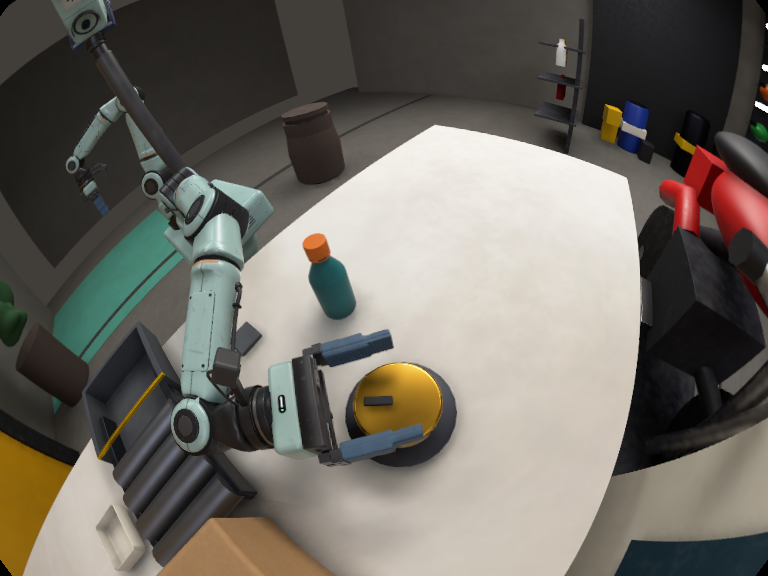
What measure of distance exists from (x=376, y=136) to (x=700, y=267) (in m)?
3.32

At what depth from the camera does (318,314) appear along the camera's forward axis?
45.3cm

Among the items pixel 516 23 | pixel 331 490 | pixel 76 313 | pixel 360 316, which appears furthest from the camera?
pixel 516 23

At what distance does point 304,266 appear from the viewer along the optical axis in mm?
532

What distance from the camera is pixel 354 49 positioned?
14.928 ft

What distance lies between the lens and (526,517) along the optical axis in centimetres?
22.1

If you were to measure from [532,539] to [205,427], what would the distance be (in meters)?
0.38

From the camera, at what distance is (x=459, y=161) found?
74.4cm

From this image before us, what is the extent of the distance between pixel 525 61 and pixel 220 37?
6692mm

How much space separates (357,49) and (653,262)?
6.41 m

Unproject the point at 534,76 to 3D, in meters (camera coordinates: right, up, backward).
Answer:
(2.436, 3.424, -3.228)

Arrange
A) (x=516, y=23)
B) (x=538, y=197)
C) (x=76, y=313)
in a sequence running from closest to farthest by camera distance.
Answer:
(x=538, y=197) < (x=76, y=313) < (x=516, y=23)

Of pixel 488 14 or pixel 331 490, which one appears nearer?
pixel 331 490

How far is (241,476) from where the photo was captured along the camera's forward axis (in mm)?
279

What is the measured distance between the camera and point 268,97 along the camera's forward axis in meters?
6.08

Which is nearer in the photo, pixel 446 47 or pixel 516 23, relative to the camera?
pixel 516 23

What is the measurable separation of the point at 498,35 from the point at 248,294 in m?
5.24

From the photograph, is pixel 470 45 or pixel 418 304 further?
pixel 470 45

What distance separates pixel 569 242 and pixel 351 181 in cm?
56.2

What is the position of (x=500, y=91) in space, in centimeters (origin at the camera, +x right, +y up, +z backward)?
(201.2, 339.4, -378.7)

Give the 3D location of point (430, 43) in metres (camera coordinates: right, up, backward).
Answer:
(0.842, 4.426, -3.740)

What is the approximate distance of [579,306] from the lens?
0.39m

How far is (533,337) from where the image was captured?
0.37m
